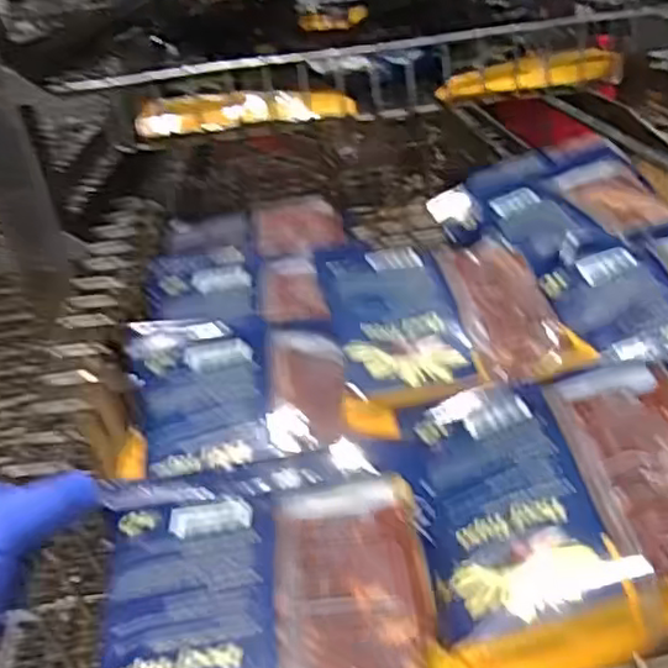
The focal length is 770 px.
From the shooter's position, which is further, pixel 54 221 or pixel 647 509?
pixel 54 221

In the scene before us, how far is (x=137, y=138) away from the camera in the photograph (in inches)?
22.95

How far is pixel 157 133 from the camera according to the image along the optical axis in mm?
574

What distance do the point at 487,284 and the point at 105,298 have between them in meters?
0.236

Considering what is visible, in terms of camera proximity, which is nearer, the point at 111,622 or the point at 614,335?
the point at 111,622

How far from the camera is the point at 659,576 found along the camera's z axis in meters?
0.277

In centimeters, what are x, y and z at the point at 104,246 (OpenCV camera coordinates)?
(-15.6, -5.9, 55.9)

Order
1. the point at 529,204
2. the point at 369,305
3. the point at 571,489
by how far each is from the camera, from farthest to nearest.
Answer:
the point at 529,204 → the point at 369,305 → the point at 571,489

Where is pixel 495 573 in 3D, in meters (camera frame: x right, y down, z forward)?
(0.065, 0.096, 0.298)

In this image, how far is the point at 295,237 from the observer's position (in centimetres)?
55.8

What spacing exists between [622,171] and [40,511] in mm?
440

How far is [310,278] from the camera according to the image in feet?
1.615

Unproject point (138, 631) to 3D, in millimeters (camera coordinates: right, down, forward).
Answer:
(-73, 114, 298)

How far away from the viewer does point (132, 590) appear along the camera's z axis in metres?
0.316

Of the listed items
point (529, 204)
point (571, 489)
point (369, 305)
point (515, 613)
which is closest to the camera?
point (515, 613)

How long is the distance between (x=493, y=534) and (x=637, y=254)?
21.7 centimetres

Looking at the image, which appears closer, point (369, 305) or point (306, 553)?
point (306, 553)

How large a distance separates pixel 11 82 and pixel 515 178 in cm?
34.4

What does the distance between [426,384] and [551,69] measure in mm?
298

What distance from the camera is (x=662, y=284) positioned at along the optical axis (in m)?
0.416

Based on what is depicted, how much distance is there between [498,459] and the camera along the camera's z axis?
347 mm

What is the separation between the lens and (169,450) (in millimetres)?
382

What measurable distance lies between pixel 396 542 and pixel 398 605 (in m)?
0.031
